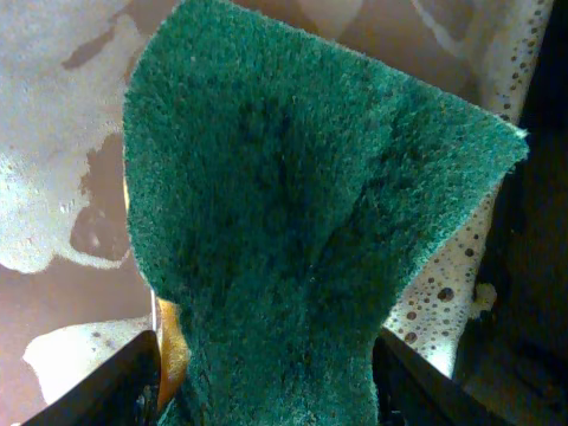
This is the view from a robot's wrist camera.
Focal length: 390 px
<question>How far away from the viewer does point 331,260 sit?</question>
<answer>103 mm.</answer>
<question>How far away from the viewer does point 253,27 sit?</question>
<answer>92 mm.</answer>
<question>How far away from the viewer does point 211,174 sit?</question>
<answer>98 mm.</answer>
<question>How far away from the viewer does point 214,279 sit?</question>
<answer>101 mm.</answer>
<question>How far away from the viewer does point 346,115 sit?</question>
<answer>95 mm.</answer>
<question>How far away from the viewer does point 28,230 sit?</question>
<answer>97 mm.</answer>
